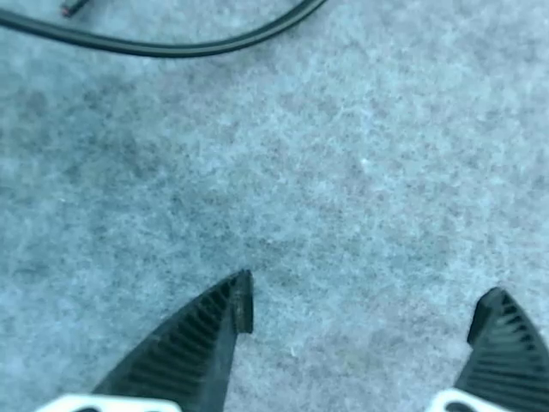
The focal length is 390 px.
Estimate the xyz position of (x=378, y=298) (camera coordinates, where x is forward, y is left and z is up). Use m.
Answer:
(0.123, -0.030, -0.029)

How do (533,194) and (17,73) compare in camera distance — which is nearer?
(17,73)

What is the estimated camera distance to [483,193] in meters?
0.128

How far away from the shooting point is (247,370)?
0.118 metres

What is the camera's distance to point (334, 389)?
12.2cm

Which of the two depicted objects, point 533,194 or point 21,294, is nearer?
point 21,294

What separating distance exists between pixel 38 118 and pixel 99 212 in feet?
0.101

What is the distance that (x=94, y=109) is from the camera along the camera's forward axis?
0.110m

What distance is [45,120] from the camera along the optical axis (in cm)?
10.9

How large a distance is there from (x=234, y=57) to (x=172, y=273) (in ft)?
0.219

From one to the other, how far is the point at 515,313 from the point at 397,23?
9.2cm

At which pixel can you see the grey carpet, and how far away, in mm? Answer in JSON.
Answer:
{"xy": [369, 154], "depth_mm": 122}

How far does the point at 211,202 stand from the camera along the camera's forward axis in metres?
0.115

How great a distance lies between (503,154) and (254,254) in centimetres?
8.9

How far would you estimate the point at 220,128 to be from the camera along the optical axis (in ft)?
0.378

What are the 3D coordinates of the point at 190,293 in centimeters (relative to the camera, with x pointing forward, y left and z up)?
(11.5, 2.8, -2.6)

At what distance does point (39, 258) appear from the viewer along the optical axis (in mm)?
109
